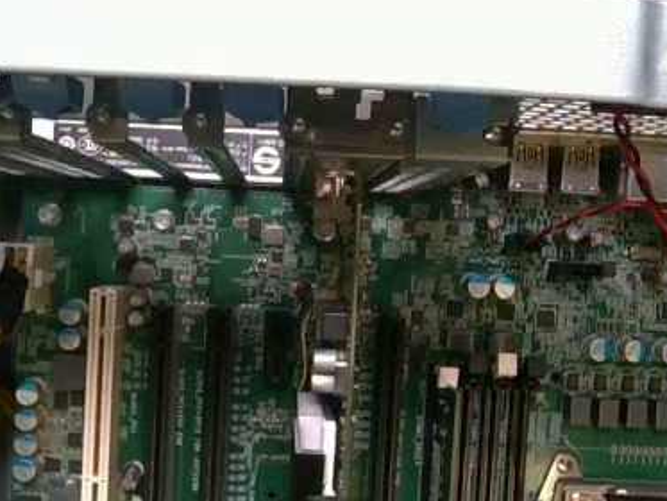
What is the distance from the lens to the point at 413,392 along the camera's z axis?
0.857 feet

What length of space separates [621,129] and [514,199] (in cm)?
12.1

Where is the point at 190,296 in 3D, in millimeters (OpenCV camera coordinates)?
(-52, 17, 255)

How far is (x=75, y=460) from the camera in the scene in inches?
9.90

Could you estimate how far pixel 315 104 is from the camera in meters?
0.147

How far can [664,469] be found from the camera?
267 mm

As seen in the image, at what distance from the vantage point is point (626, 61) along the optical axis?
0.359 ft

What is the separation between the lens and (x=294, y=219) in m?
0.258

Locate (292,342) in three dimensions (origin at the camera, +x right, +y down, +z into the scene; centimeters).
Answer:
(-1.5, 3.4, 25.6)

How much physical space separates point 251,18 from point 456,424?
190 mm

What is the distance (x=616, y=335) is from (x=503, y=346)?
1.72 inches

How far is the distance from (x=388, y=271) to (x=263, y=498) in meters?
0.096

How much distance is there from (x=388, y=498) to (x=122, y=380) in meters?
0.106

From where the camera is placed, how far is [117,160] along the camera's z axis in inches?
7.98

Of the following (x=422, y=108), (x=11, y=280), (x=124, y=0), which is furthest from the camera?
(x=11, y=280)

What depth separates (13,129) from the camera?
0.144 meters

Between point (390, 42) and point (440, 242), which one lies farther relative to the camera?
point (440, 242)

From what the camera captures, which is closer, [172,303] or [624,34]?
[624,34]

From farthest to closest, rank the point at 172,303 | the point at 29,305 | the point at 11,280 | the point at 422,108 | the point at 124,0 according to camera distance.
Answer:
the point at 172,303
the point at 29,305
the point at 11,280
the point at 422,108
the point at 124,0

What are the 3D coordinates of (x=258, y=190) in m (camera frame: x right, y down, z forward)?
(-0.028, -0.022, 0.256)

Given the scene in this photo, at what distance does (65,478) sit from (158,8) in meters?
0.204

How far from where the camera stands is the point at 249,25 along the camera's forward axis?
0.105 metres
